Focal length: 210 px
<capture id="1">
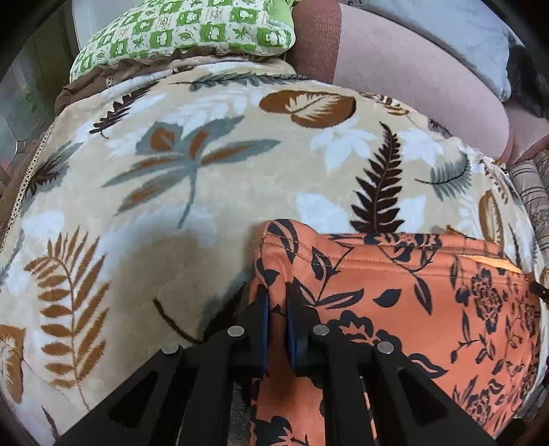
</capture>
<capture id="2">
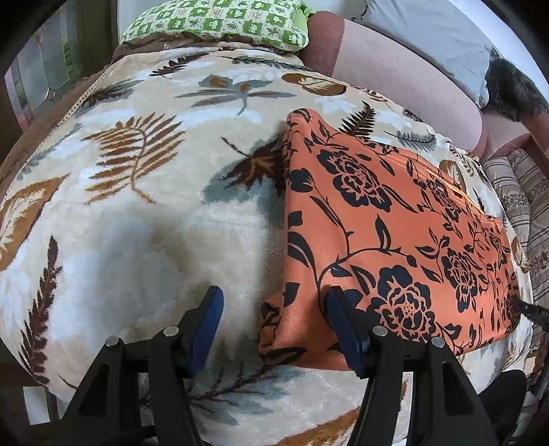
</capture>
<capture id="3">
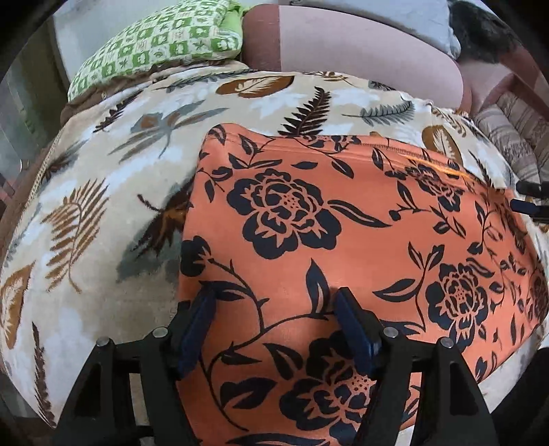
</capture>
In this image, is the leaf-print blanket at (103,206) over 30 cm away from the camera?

No

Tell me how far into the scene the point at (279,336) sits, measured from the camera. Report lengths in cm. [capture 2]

10.0 cm

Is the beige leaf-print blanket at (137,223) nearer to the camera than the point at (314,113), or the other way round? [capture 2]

The beige leaf-print blanket at (137,223)

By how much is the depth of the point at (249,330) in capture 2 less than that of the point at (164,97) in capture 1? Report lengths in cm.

11.0 cm

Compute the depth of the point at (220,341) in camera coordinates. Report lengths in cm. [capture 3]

10.0 cm

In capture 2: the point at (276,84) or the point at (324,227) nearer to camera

The point at (324,227)

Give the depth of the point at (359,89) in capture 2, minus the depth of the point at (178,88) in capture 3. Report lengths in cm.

11.6 cm

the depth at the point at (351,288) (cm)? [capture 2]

12.6 cm

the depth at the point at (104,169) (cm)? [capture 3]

20.5 cm

